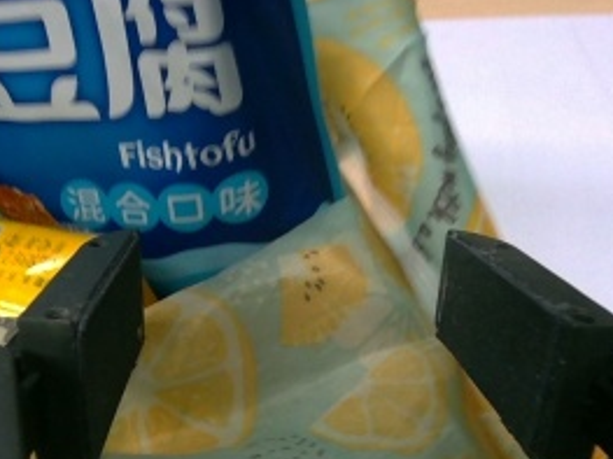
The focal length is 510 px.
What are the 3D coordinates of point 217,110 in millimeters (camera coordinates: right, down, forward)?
(-22, -30, 126)

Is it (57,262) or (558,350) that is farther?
(57,262)

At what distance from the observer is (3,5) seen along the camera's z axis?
115 mm

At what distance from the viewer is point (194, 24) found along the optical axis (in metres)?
0.114

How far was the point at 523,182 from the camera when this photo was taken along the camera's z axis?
10.31 inches

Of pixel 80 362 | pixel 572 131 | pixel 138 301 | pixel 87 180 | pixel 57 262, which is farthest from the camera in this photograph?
pixel 572 131

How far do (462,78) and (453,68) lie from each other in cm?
1.1

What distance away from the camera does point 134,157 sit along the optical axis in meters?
0.132

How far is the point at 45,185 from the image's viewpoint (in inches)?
5.51

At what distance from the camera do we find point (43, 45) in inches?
4.67

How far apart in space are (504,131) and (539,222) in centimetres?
6.4

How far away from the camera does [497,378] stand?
0.084 m

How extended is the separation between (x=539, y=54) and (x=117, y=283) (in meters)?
0.322

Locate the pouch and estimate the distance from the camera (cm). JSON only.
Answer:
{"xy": [78, 66], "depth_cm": 12.0}

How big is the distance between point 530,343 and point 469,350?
16 mm

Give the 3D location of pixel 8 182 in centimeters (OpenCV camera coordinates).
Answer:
(-8.9, -1.4, 14.1)

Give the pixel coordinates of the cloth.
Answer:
(313, 383)

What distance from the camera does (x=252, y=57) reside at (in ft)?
0.399
